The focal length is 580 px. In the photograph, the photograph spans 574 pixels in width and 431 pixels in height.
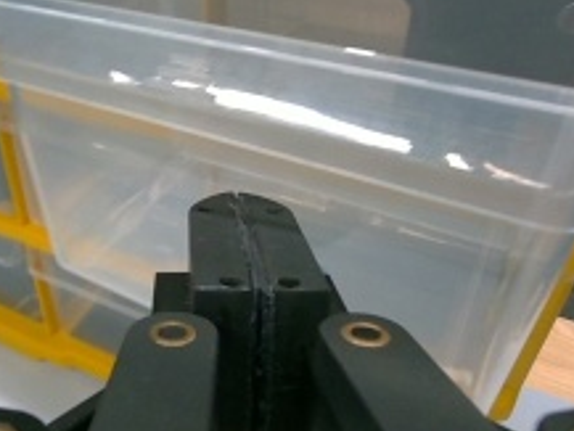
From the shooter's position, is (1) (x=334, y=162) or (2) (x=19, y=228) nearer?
(1) (x=334, y=162)

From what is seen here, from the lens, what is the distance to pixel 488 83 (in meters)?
0.08

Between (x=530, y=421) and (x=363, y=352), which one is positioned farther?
(x=530, y=421)

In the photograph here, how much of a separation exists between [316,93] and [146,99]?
0.03 m

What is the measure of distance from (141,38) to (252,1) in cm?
7.7

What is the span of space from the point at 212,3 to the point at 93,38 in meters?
0.08

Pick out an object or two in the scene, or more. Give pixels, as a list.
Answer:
- pulled-out clear drawer (316, 112)

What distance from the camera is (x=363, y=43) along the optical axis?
0.15 meters

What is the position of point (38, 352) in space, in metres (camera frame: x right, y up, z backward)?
(-0.167, -0.093, -0.366)

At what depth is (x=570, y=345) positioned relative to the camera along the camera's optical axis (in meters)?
0.46

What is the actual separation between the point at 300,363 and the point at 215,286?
17 mm

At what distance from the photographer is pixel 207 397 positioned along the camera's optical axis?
0.203 ft

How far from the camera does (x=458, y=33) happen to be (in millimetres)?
145

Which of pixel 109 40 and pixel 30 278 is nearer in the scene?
pixel 109 40

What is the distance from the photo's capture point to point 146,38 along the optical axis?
0.09m

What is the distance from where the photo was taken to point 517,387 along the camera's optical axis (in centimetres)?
23.7

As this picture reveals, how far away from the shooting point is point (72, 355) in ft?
1.18

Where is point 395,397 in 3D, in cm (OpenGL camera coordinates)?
(1.1, -2.0, -6.5)
